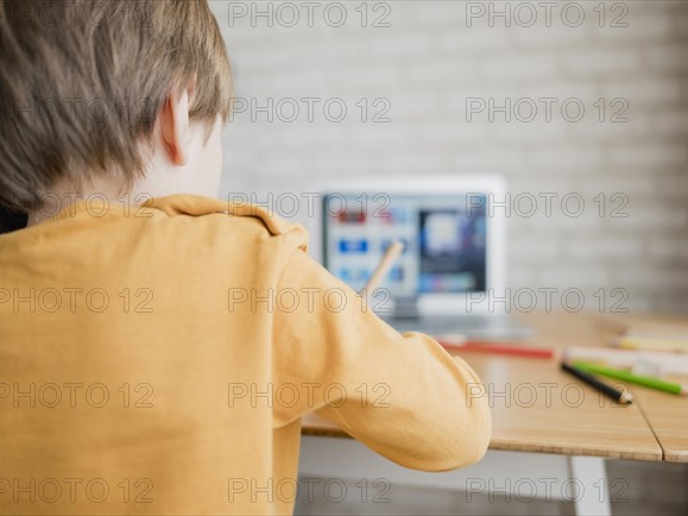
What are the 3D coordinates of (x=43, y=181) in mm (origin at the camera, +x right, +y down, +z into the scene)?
(-270, -69, 562)

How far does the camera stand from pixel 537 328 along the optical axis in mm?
1307

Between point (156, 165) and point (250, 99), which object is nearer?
point (156, 165)

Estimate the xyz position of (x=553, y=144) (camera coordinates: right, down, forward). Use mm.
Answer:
(531, -288, 1588)

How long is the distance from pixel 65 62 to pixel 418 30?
129cm

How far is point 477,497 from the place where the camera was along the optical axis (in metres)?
1.64

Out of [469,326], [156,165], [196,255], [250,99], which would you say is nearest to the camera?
[196,255]

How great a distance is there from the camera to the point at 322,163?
176 cm

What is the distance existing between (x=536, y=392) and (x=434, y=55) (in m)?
1.07

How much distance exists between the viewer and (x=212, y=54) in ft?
2.01

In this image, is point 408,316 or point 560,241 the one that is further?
point 560,241

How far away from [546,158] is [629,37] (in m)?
0.34

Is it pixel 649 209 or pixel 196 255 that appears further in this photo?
pixel 649 209

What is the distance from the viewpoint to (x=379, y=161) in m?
1.72

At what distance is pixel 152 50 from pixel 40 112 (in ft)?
0.36

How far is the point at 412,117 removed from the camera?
1684mm

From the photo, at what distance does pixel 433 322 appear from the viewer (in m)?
1.24

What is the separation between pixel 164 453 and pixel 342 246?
2.93 feet

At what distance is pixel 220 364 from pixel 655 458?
1.62ft

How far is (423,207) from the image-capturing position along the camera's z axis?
132 centimetres

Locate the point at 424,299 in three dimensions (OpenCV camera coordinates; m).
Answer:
(0.17, 0.09, 1.31)

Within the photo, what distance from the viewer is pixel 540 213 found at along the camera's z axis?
5.32ft

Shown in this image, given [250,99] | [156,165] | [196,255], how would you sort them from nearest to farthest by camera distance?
[196,255], [156,165], [250,99]
